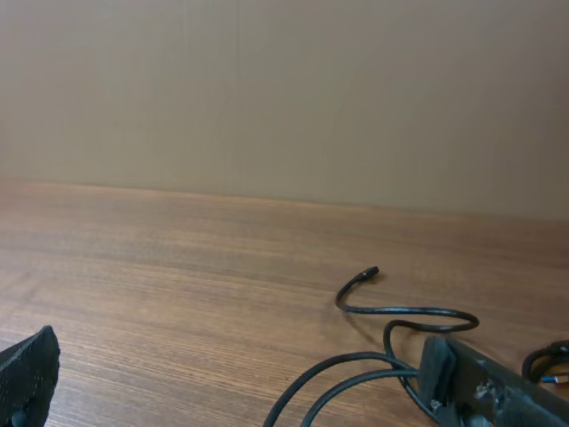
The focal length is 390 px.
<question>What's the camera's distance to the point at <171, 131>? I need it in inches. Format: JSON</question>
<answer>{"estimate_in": 25.4}</answer>
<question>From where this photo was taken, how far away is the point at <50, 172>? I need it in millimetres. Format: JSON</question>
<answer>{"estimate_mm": 729}</answer>
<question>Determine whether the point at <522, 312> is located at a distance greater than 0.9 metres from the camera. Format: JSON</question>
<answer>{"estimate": false}</answer>
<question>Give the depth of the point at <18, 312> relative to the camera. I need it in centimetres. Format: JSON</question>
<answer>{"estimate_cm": 37.9}</answer>
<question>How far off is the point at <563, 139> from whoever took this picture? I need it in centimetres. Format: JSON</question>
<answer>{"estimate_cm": 55.2}</answer>
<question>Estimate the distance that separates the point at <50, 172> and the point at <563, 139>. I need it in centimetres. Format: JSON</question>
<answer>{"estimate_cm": 86.3}</answer>
